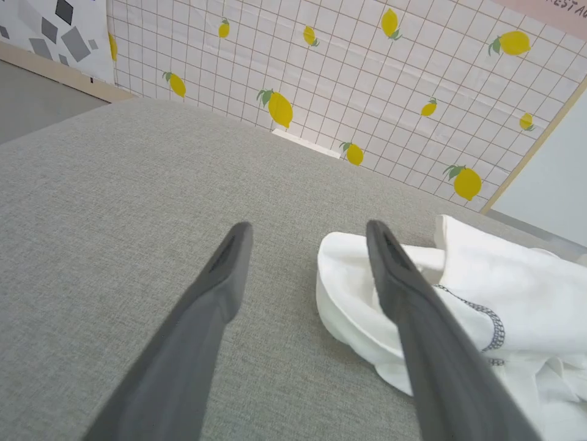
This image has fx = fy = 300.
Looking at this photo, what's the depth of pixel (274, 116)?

Around 90.8 cm.

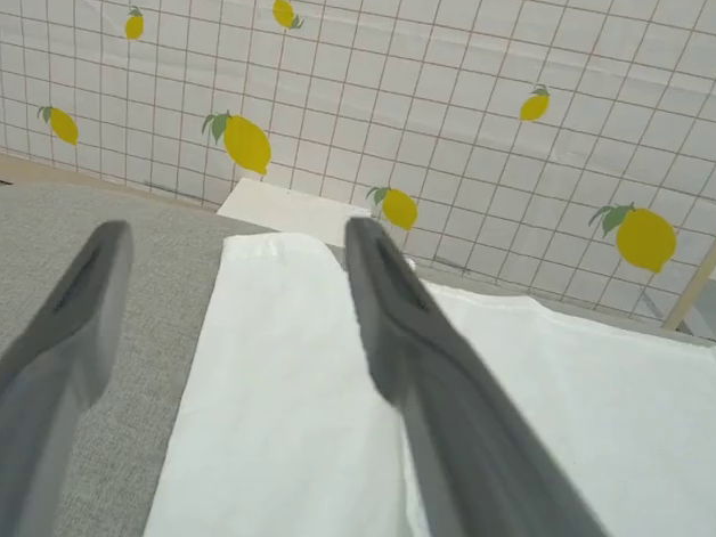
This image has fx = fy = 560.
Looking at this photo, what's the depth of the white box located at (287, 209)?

Around 86.7 cm.

